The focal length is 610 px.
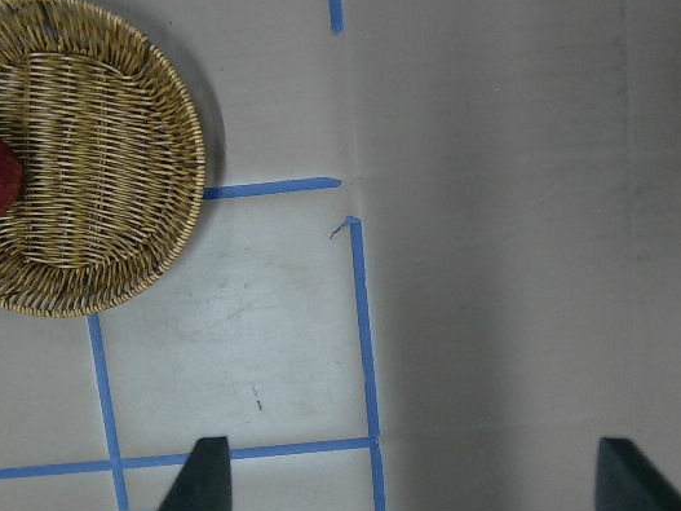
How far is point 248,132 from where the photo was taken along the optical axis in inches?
19.82

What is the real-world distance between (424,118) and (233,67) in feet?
0.530

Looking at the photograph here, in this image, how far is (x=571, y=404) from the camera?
1.771 feet

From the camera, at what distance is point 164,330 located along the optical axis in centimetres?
53.4

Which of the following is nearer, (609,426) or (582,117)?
(582,117)

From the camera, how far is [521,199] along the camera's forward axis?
509mm

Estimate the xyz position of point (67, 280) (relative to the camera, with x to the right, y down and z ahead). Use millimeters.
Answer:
(-229, 21, 513)

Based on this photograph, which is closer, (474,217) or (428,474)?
(474,217)

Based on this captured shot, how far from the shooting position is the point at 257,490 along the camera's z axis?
560 millimetres

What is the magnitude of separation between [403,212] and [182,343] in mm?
225

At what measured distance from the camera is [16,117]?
1.631 feet

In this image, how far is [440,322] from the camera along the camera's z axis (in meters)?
0.529

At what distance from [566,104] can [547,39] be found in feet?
0.179

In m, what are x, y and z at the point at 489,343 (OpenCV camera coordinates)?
(0.132, 0.078, 0.531)

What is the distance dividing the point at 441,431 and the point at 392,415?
0.047 meters

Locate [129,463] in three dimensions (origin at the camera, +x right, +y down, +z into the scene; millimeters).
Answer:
(-193, 191, 557)

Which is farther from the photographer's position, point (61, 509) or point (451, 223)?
point (61, 509)

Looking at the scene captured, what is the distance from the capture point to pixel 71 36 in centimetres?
48.0

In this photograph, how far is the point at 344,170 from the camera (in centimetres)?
50.8

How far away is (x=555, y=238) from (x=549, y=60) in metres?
0.148

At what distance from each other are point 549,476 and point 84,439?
428 millimetres
